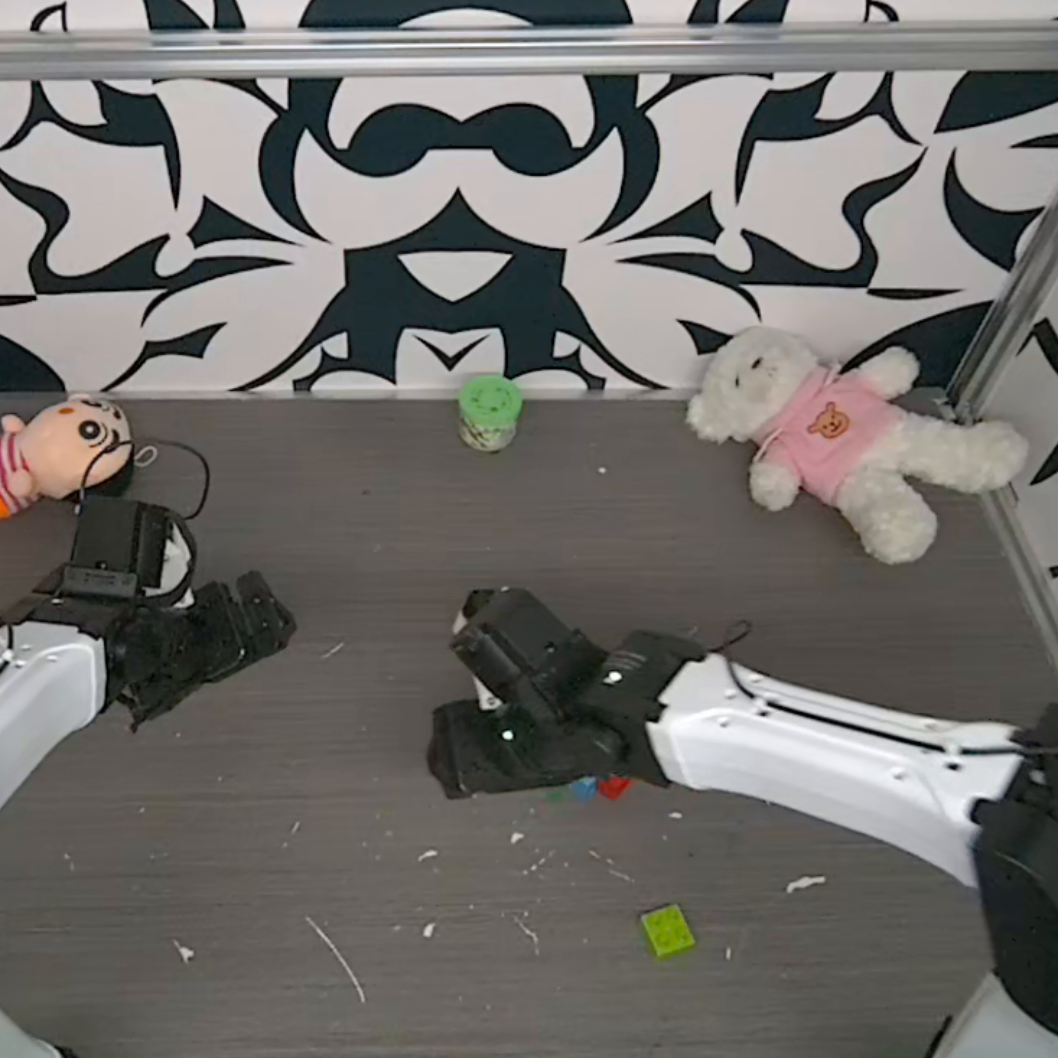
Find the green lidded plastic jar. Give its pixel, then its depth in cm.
(490, 403), 115.5 cm
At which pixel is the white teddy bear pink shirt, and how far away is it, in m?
(836, 436), 1.085 m
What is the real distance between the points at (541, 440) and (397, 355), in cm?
18.7
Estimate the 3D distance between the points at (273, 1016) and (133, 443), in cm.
56.5
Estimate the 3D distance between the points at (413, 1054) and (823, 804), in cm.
42.0
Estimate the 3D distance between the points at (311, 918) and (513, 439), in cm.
53.9
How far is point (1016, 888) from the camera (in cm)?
44.7
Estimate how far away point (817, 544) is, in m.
1.094
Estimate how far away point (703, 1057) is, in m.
0.809
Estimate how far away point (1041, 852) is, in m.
0.452
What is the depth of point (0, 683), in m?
0.575
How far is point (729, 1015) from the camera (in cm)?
82.8
